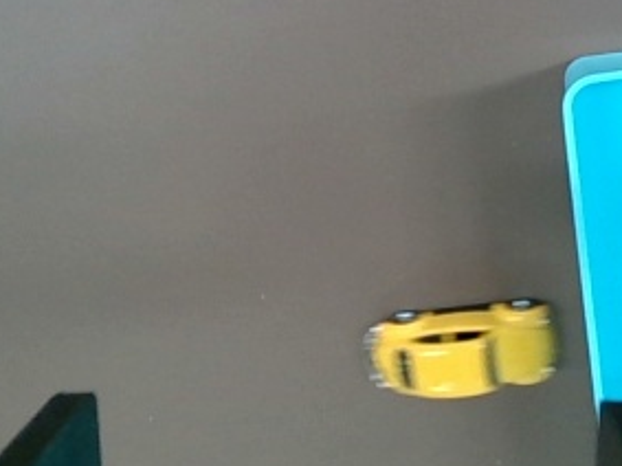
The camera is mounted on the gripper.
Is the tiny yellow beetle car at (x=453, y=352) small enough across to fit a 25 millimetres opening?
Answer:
No.
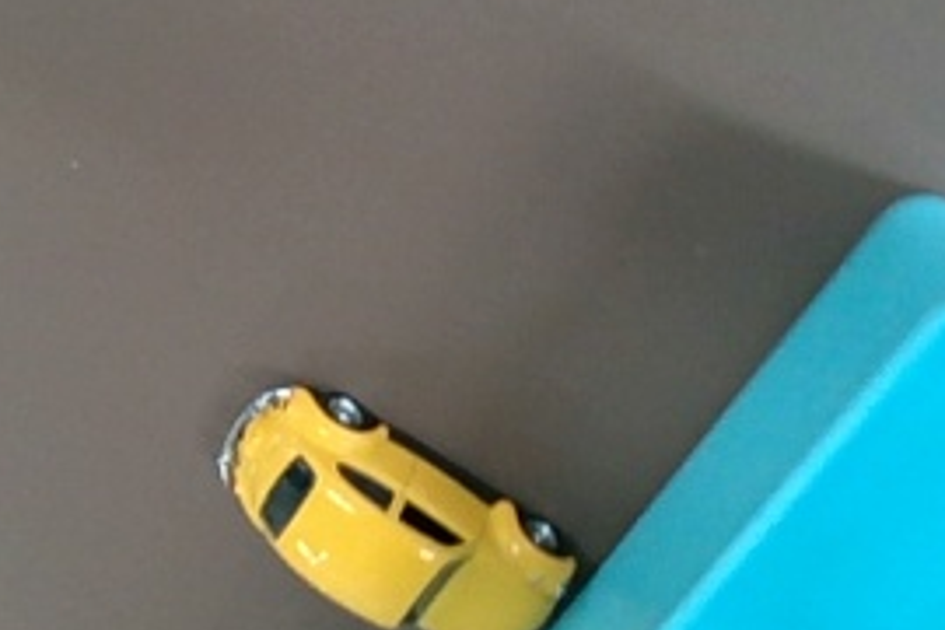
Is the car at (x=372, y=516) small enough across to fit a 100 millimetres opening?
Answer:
Yes.
